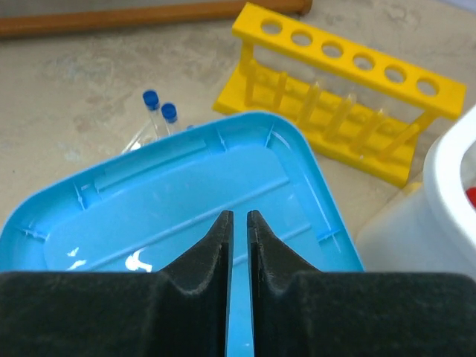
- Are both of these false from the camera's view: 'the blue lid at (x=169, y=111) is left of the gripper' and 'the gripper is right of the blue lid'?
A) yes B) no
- B
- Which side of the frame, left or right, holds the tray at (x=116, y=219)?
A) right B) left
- B
